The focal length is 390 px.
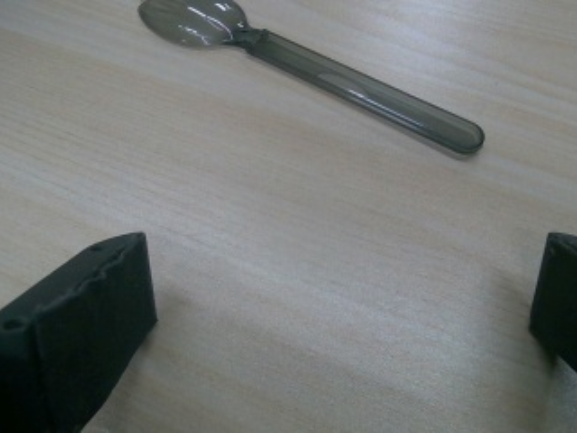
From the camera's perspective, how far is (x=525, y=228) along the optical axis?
110 mm

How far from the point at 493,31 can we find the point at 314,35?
0.07m

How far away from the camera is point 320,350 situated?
0.10 meters

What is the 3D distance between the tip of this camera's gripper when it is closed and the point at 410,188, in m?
0.03

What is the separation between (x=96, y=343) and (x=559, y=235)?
8.9 cm

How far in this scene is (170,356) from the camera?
98 millimetres

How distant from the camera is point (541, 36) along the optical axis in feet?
0.47

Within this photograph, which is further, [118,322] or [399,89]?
[399,89]

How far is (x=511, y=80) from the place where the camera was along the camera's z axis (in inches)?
5.32

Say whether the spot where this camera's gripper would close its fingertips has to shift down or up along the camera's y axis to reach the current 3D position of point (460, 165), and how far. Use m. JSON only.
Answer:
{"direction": "up", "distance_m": 0.023}

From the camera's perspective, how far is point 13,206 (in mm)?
119

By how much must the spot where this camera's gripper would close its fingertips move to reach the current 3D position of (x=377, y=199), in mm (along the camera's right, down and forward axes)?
(13, -12, 4)

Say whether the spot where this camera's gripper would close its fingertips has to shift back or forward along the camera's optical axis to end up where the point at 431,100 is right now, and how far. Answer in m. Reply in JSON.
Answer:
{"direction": "forward", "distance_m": 0.020}

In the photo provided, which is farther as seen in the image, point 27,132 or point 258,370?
point 27,132

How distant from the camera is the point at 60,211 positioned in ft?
0.39

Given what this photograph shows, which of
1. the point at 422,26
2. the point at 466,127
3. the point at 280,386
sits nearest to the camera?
the point at 280,386

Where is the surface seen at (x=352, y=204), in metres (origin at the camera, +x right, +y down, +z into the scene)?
(0.019, -0.003, 0.115)

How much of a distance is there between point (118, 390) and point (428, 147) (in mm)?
111

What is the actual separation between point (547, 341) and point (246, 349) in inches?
2.82

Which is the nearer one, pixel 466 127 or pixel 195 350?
pixel 195 350

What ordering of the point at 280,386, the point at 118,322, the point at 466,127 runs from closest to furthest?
the point at 118,322
the point at 280,386
the point at 466,127

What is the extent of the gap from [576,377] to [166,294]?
105 mm

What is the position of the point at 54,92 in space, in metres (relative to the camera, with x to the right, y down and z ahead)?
(-0.081, -0.043, 0.138)

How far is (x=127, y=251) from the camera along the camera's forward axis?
7.5 cm

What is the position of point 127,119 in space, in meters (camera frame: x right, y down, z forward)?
(-0.053, -0.032, 0.132)

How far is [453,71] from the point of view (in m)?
0.14

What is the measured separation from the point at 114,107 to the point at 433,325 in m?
0.12
